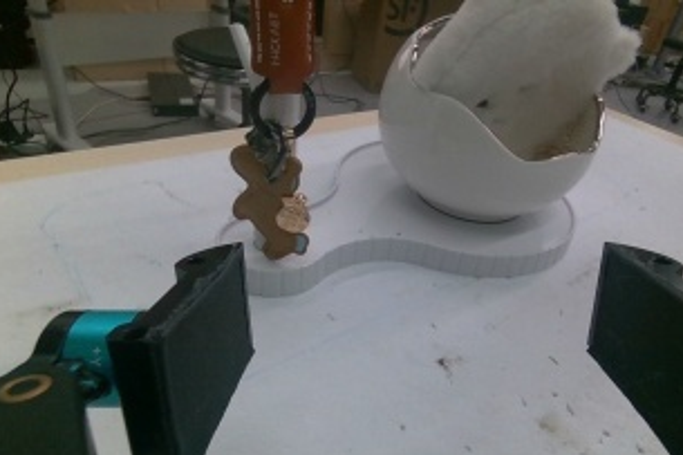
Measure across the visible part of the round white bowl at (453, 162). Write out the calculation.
Actual span ≈ 12.3 cm
Opposite edges: (387, 84), (575, 183)
Span in pixels = √((575 − 387)² + (183 − 84)²) = 212 px
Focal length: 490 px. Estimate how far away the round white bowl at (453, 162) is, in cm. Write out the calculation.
Depth = focal length × actual span / span in pixels = 490 × 12.3 / 212 = 28.4 cm
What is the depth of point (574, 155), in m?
0.27
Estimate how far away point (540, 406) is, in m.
0.21
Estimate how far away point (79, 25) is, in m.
1.64
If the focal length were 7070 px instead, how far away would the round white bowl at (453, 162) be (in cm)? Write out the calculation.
Depth = focal length × actual span / span in pixels = 7070 × 12.3 / 212 = 410.2 cm
